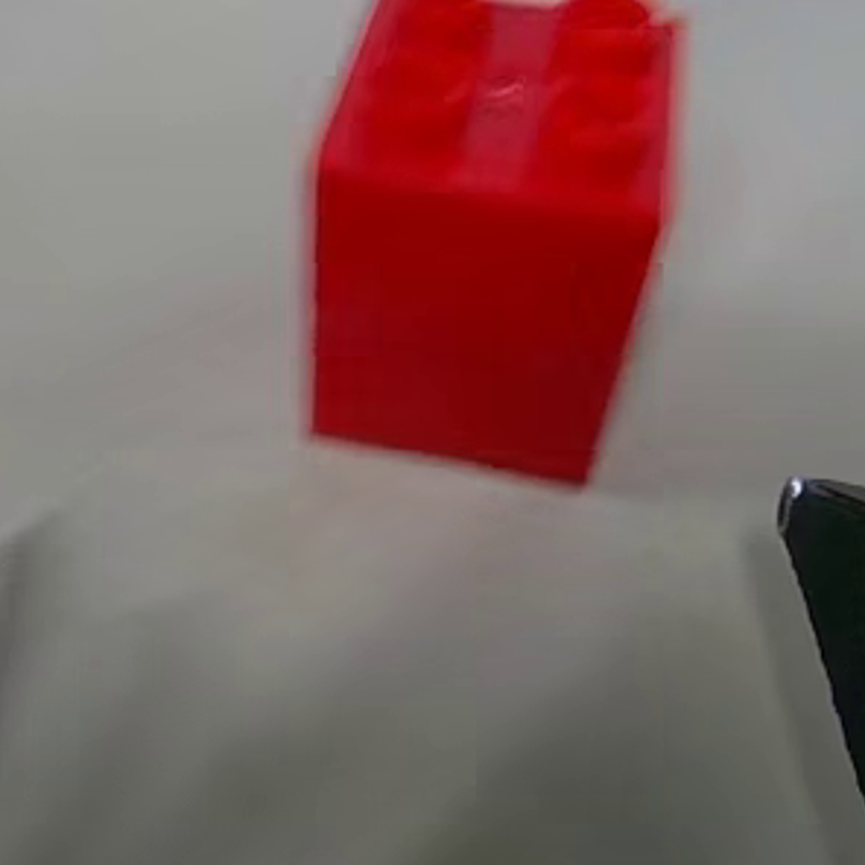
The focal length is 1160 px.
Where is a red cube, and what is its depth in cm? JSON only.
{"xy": [495, 162], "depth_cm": 9.7}
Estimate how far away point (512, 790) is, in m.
0.097
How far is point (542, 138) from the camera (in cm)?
9.8
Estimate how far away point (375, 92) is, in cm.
10.1
